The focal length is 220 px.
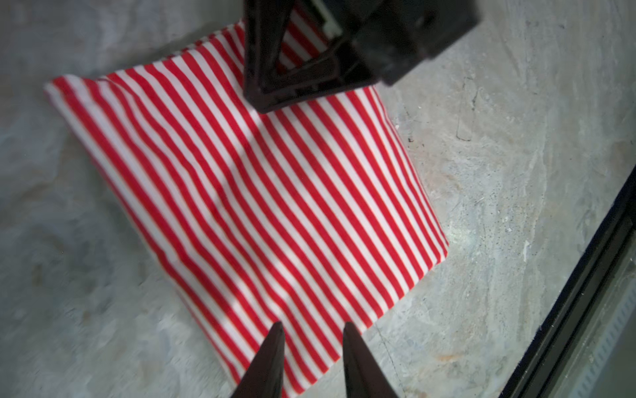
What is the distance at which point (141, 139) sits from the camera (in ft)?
0.43

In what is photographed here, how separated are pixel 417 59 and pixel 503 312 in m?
0.28

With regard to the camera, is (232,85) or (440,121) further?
(440,121)

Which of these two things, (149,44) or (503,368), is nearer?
(149,44)

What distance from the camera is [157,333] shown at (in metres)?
0.15

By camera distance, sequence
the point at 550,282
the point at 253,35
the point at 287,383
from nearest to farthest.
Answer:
the point at 253,35 → the point at 287,383 → the point at 550,282

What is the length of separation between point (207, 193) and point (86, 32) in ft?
0.36

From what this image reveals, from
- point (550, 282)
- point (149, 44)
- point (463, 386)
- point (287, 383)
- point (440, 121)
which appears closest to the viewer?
point (149, 44)

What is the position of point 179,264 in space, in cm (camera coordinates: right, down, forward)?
(-8.8, 3.8, 14.6)

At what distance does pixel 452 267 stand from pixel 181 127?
0.823ft

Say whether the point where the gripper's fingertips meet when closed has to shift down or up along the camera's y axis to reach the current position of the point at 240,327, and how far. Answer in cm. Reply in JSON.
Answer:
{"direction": "down", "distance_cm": 3.2}

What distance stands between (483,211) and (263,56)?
0.775 ft

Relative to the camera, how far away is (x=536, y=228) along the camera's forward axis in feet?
0.80

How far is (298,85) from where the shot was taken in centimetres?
11.6

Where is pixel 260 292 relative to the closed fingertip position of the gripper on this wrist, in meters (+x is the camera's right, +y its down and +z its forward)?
(-0.038, 0.010, 0.063)

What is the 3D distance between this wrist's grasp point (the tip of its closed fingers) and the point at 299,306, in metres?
0.07

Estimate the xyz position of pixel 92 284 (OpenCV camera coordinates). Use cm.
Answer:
(-13.8, 4.8, 13.8)

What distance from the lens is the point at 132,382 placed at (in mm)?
148

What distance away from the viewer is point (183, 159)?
14.0 centimetres

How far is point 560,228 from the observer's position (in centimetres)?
25.4

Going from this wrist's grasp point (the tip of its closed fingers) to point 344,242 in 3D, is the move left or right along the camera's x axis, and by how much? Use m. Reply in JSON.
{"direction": "right", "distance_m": 0.022}

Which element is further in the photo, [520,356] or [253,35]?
[520,356]

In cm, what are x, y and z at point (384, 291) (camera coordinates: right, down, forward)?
(5.6, 6.8, 18.0)

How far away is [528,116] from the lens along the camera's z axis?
230 mm

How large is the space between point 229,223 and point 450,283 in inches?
8.28

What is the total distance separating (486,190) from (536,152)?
0.08 metres

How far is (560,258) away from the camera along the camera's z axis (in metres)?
0.26
